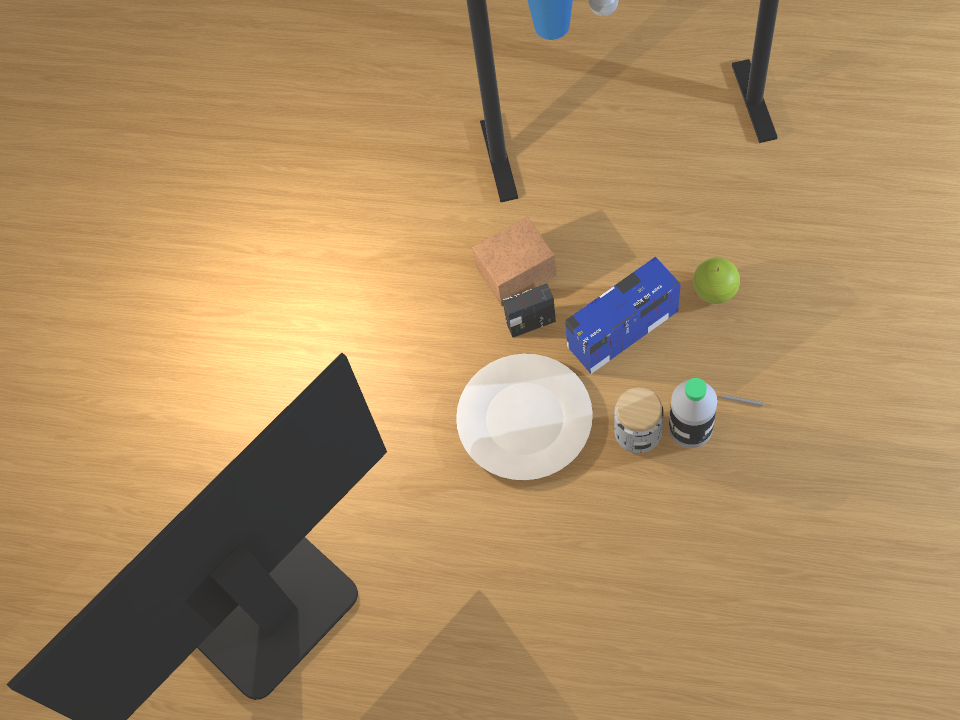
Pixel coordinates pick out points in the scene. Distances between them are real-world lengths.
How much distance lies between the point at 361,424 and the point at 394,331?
1.236ft

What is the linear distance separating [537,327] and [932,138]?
717 mm

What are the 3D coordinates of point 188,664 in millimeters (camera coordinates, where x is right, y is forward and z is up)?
(-420, 2002, -438)

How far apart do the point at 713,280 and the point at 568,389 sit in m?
0.275

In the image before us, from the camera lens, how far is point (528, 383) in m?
2.131

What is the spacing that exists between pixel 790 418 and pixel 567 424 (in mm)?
332

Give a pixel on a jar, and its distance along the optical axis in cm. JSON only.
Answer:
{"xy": [638, 420], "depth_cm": 198.9}

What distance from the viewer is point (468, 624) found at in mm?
1989

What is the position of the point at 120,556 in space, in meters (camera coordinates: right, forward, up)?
(-0.538, 2.079, -0.294)

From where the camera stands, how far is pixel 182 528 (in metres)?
1.623

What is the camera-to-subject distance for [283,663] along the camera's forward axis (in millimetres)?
1980

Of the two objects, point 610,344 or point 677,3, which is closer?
point 610,344

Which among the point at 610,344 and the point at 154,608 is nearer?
the point at 154,608

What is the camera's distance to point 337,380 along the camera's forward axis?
169.9 centimetres

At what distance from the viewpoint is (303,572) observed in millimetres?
2033

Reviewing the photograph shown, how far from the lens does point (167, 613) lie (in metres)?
1.738

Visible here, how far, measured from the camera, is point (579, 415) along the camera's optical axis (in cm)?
209.4

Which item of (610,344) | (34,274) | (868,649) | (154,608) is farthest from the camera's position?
(34,274)
